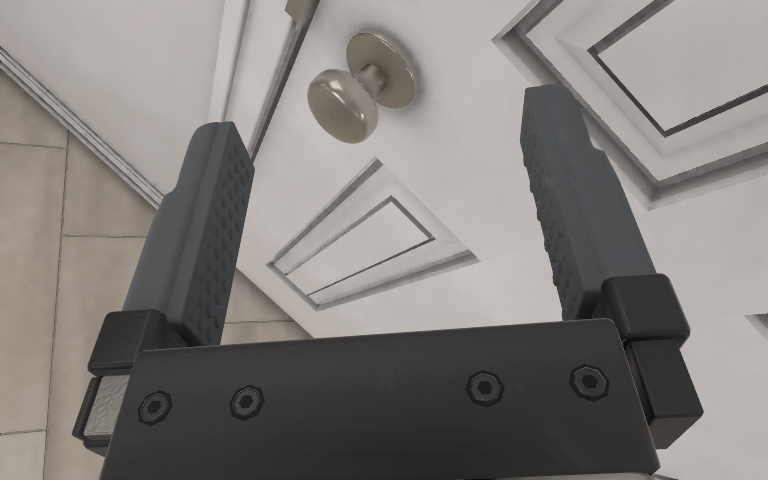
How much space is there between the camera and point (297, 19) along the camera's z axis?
1.222ft

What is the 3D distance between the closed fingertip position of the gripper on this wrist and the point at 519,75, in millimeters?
206

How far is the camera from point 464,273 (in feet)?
1.734

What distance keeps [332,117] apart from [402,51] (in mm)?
66

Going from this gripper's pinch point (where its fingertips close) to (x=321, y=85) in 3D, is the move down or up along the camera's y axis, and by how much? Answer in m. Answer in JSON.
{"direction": "up", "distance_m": 0.073}

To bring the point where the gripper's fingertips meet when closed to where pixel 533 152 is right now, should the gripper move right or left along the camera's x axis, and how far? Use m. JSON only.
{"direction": "right", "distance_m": 0.034}

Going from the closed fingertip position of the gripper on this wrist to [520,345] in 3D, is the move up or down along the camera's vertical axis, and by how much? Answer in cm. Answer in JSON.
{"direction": "down", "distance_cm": 4.1}

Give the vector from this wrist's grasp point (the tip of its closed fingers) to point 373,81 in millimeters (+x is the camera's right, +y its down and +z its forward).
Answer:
(-6, -83, 229)

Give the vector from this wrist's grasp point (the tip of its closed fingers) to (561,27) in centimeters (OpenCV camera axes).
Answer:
(9.7, -8.8, 15.0)

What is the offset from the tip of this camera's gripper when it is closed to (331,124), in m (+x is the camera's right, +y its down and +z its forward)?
(-0.035, -0.051, 0.220)

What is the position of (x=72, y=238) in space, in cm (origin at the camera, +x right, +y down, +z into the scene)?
(-69.0, -0.3, 113.5)

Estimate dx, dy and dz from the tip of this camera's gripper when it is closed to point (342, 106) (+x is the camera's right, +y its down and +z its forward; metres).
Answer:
(-0.026, -0.059, 0.205)

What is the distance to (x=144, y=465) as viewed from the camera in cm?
6.5

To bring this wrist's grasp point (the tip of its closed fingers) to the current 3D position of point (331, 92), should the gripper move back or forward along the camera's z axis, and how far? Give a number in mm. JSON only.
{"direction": "forward", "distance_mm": 203}

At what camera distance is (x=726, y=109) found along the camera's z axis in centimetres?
24.8

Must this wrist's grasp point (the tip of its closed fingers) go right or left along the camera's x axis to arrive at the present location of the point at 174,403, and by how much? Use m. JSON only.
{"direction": "left", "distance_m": 0.028}

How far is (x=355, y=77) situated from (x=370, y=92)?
22 mm

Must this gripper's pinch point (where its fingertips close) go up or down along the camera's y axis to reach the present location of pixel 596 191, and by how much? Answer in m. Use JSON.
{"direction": "down", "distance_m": 0.018}

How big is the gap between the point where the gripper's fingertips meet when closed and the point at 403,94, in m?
0.253
